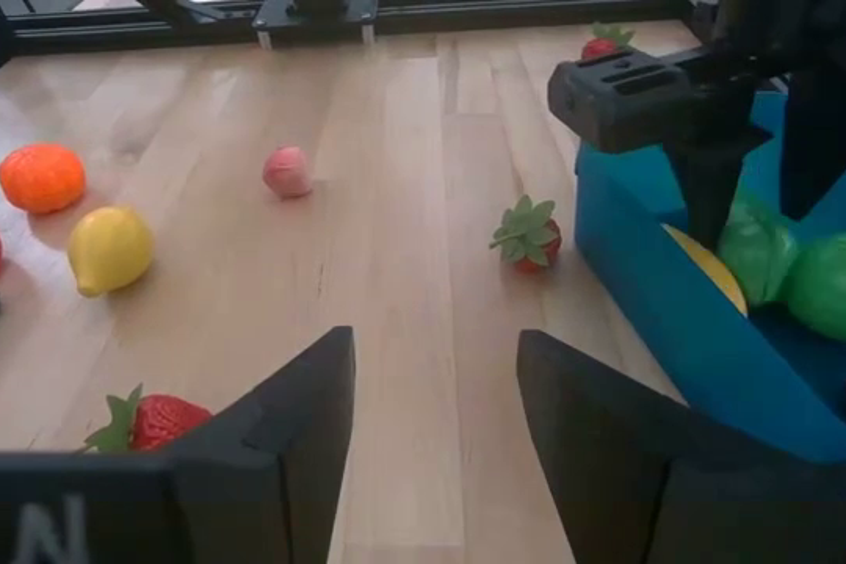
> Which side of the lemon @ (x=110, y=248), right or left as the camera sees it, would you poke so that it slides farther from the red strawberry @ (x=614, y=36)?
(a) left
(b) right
b
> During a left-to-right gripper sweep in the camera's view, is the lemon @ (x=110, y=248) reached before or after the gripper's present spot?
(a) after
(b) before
b
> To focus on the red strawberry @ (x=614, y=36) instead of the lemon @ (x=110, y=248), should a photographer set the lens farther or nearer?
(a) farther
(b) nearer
a
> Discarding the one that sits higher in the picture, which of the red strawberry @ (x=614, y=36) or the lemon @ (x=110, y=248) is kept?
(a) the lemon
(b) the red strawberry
a
